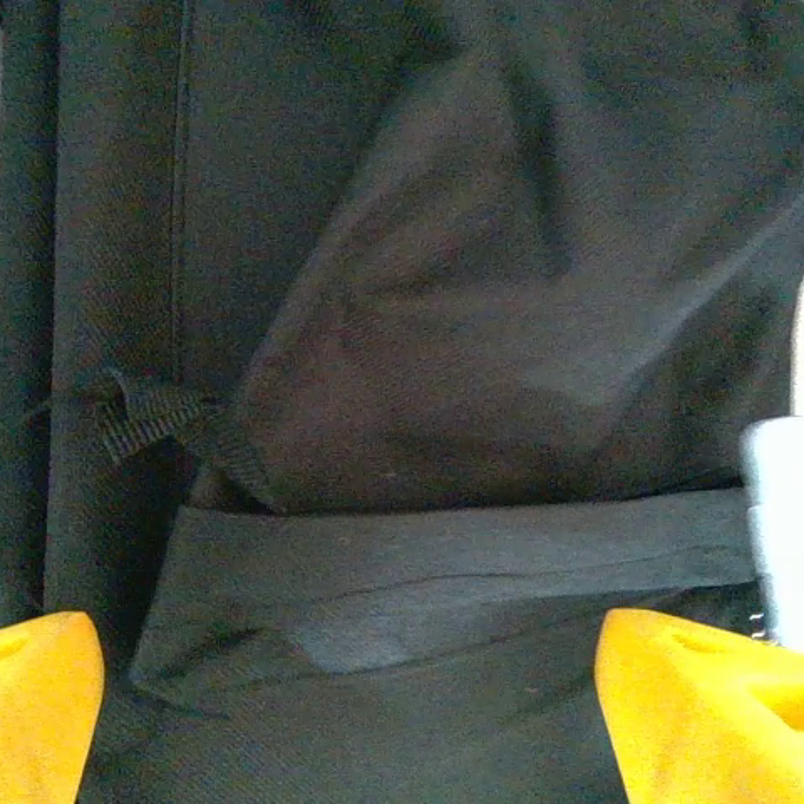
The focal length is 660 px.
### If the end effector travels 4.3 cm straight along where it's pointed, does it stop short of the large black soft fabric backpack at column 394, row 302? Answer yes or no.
yes

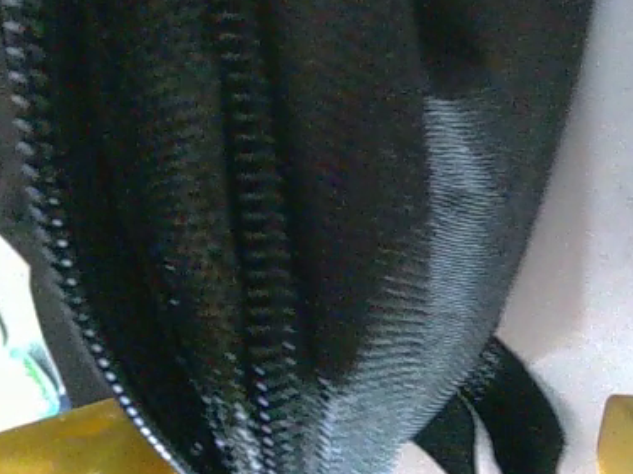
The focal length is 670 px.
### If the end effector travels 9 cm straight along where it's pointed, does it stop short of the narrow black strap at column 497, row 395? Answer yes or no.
no

